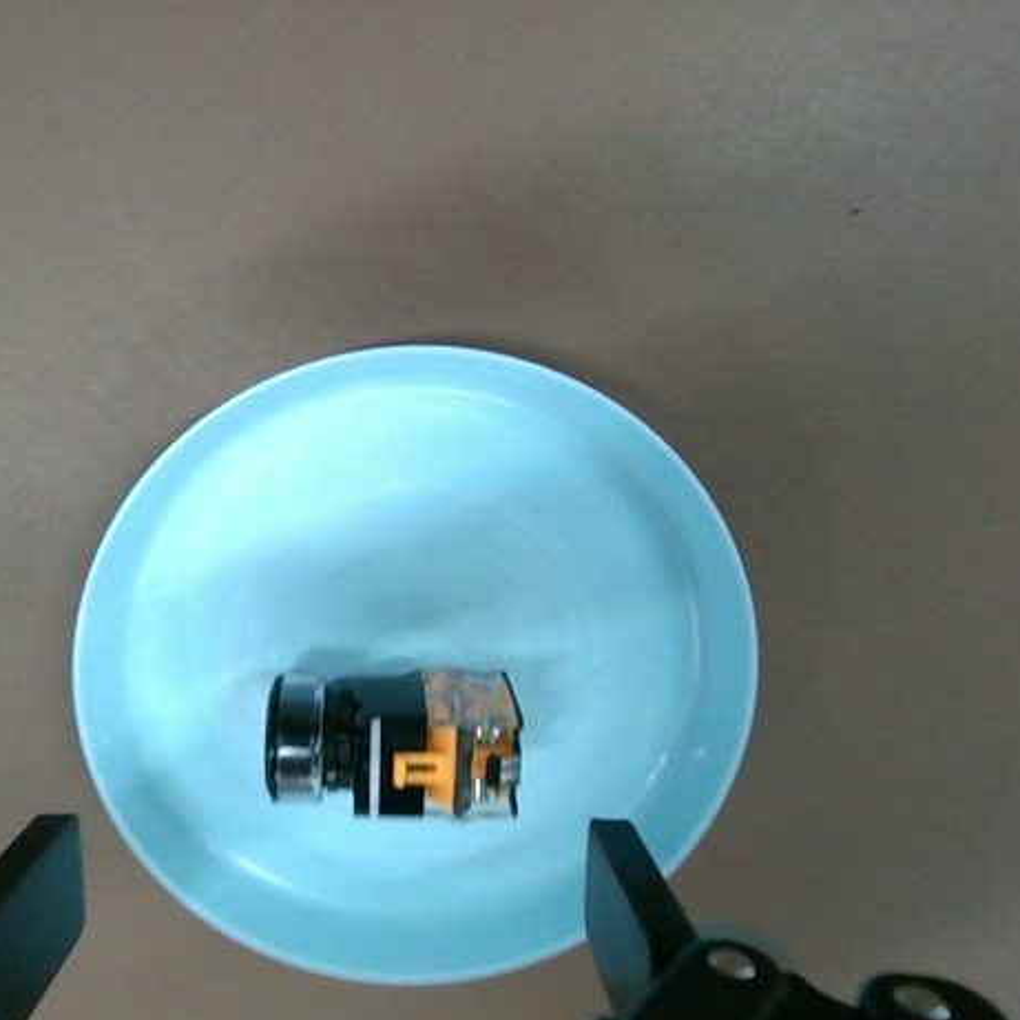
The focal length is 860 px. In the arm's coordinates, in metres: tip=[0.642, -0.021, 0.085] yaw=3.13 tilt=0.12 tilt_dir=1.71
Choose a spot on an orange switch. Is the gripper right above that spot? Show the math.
Orange switch: pixel (397, 746)
Going straight down, the gripper lands at: (343, 733)
Gap right in the image: about 0.013 m
Gap up in the image: about -0.002 m
Image right, in the arm's axes = (cos(yaw), sin(yaw)) = (cos(3.13), sin(3.13)) = (-1.000, 0.012)
Image up, in the arm's axes = (-sin(yaw), cos(yaw)) = (-0.012, -1.000)
Move = gap right * image right + gap up * image up = 0.013 * (-1.000, 0.012) + (-0.002) * (-0.012, -1.000) = (-0.013, 0.002) m
Target = tip + move = (0.642, -0.021) + (-0.013, 0.002) = (0.629, -0.019) m
Distance to move = sqrt((-0.013)^2 + 0.002^2) = 0.013 m
Lined up (within 0.02 m)? 0.013 < 0.02, so yes
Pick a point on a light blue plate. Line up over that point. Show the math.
Light blue plate: pixel (401, 476)
Going straight down, the gripper lands at: (343, 733)
Gap right in the image: about 0.017 m
Gap up in the image: about 0.063 m
Image right, in the arm's axes = (cos(yaw), sin(yaw)) = (cos(3.13), sin(3.13)) = (-1.000, 0.012)
Image up, in the arm's axes = (-sin(yaw), cos(yaw)) = (-0.012, -1.000)
Move = gap right * image right + gap up * image up = 0.017 * (-1.000, 0.012) + 0.063 * (-0.012, -1.000) = (-0.018, -0.063) m
Target = tip + move = (0.642, -0.021) + (-0.018, -0.063) = (0.624, -0.084) m
Distance to move = sqrt((-0.018)^2 + (-0.063)^2) = 0.066 m
Lined up already (within 0.02 m)? 0.066 >= 0.02, so no
